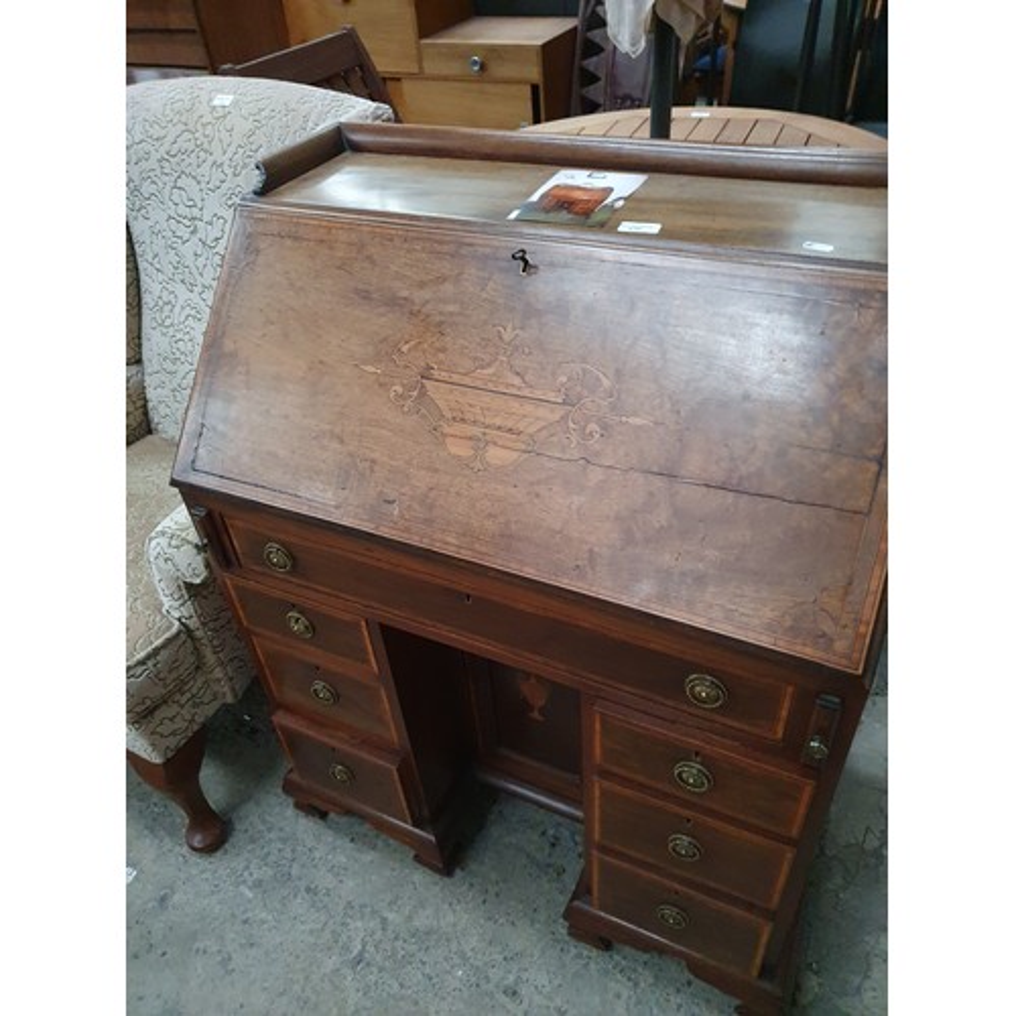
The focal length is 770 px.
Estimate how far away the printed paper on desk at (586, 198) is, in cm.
100.6
